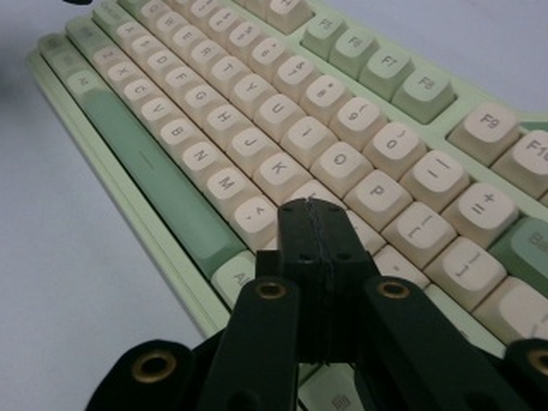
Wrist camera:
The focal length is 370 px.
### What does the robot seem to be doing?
pressing keys on a keyboard

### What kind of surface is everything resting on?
a plain, pale grey surface

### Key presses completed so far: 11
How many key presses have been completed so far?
11 key presses

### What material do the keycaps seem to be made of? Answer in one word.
plastic

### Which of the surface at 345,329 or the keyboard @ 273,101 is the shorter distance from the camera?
That would be the surface at 345,329.

